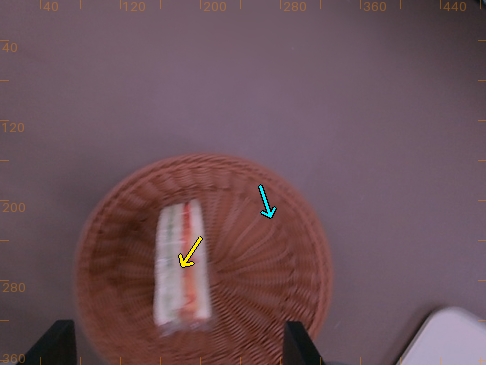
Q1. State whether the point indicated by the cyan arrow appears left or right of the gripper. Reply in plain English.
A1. Horizontally, the point indicated by the cyan arrow is offset from the gripper to the right.

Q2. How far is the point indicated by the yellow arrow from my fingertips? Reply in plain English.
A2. From the fingertips, the distance to the point indicated by the yellow arrow comes to 18.8 cm.

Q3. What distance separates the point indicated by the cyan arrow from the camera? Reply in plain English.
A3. The point indicated by the cyan arrow is at a depth of 43.5 cm.

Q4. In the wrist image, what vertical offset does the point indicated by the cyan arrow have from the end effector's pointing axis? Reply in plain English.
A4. To line the gripper up with the point indicated by the cyan arrow in its own frame, it must move 0.2 cm up.

